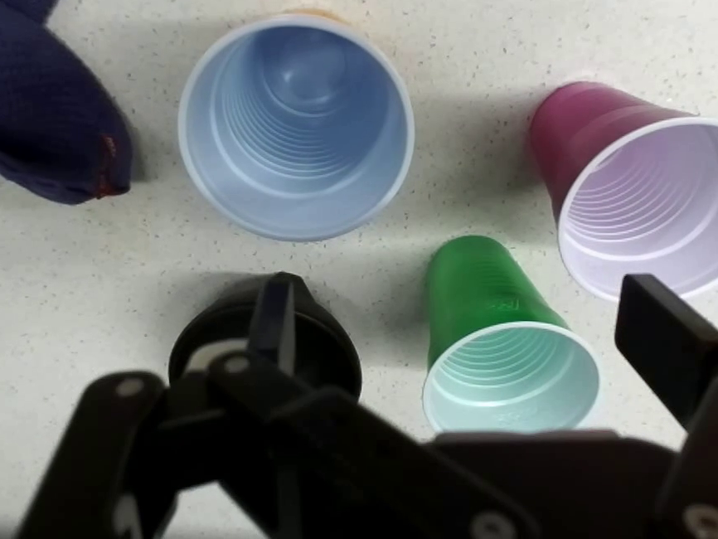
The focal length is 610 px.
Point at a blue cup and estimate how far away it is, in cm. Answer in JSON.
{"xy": [293, 110], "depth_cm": 34.4}
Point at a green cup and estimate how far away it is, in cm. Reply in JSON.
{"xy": [515, 376], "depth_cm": 34.1}
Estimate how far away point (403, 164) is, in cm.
23.8
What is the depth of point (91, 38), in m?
0.349
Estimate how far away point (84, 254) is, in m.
0.421
